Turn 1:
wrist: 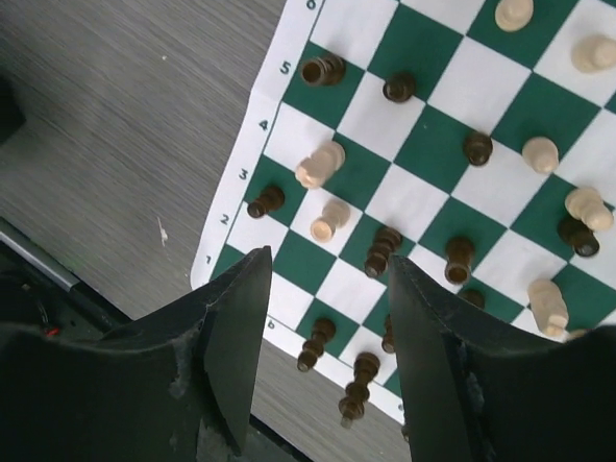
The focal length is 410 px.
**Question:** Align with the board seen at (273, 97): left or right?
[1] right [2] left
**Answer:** 2

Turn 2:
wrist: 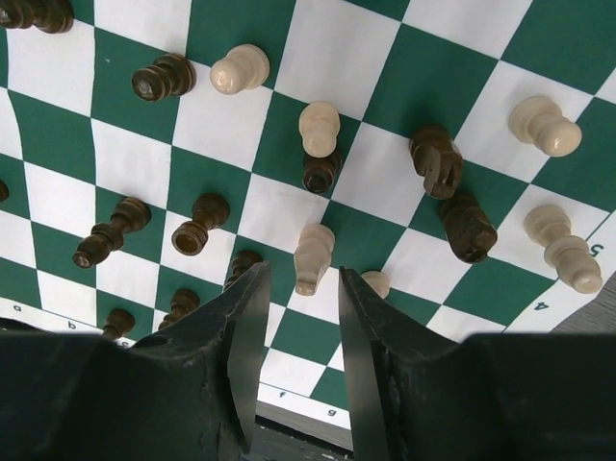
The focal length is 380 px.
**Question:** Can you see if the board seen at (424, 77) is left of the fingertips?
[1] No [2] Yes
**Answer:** 1

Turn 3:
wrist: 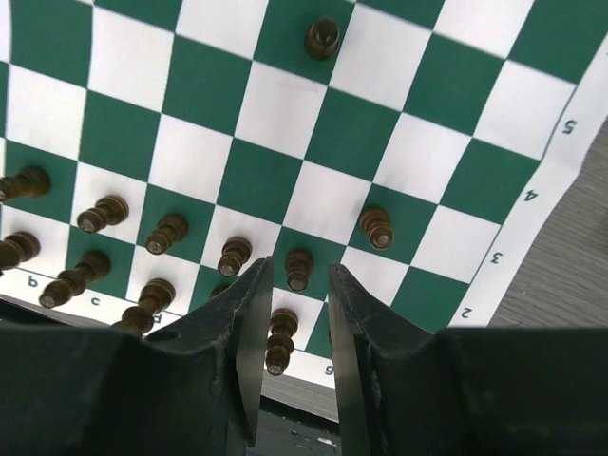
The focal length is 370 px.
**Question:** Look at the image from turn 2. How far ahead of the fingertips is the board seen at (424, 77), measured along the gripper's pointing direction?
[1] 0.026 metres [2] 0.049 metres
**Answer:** 2

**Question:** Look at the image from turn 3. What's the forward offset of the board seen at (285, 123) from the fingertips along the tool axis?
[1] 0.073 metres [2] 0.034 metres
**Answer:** 1

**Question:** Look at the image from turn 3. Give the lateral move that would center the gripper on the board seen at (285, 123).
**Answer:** left 0.007 metres

